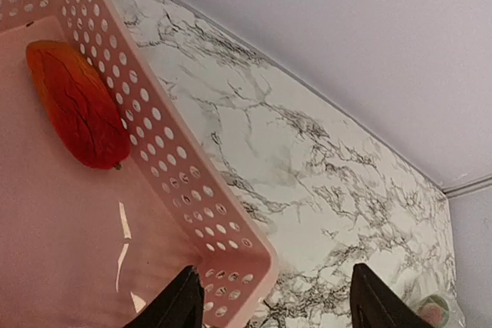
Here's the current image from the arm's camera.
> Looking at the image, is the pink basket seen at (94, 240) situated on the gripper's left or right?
Left
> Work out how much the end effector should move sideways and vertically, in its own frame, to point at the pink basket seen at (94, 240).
Left 132 mm; down 55 mm
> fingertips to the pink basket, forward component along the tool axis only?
~57 mm
